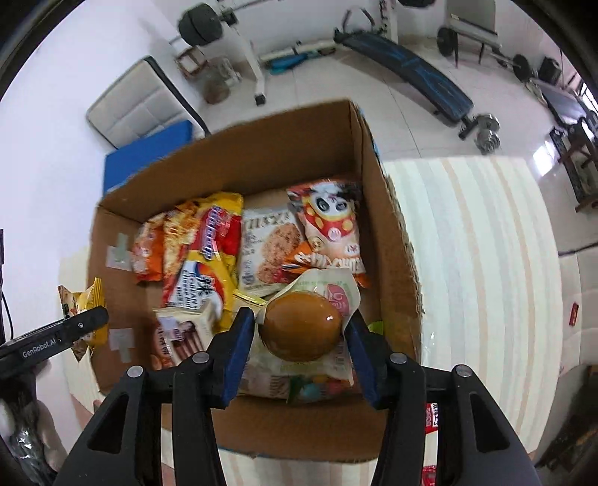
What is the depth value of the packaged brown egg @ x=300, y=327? About 10.5 cm from the camera.
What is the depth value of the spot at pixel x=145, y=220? About 29.5 cm from the camera.
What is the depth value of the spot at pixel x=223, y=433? About 14.5 cm from the camera.
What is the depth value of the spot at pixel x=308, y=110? About 15.8 cm from the camera.
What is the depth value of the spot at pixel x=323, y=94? About 124.7 cm from the camera.
